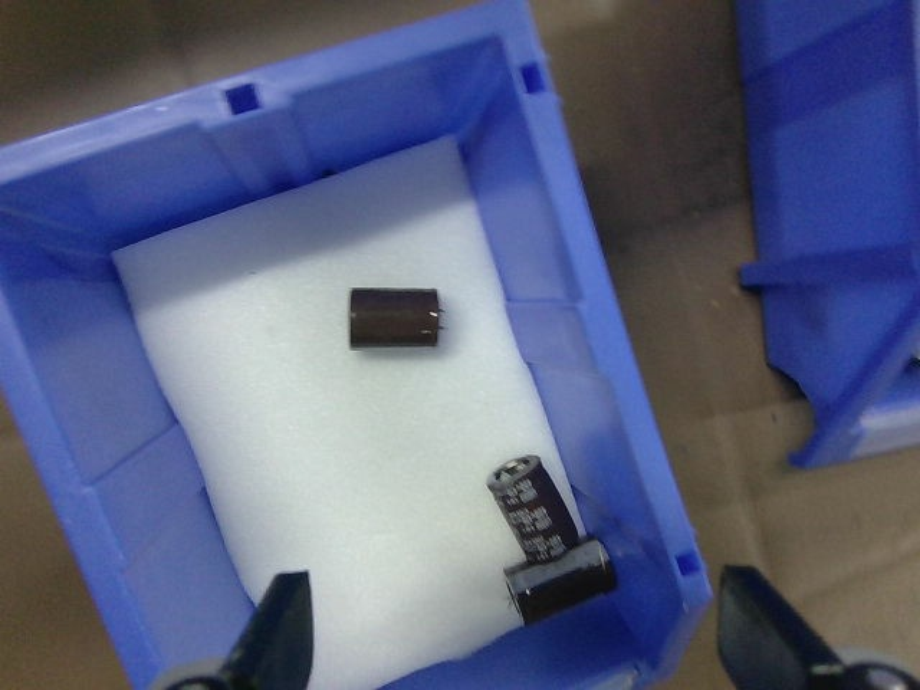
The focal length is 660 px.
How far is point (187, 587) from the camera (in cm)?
28.1
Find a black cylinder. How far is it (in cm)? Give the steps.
Location: (388, 316)
Edge pixels: (350, 318), (439, 318)
Span in the image = 439 − 350 = 89 px
Physical span ≈ 4.2 cm
Distance = focal length × physical span / span in the image = 660 × 4.2 / 89 = 31.1 cm
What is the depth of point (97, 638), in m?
0.348
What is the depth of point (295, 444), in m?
0.341
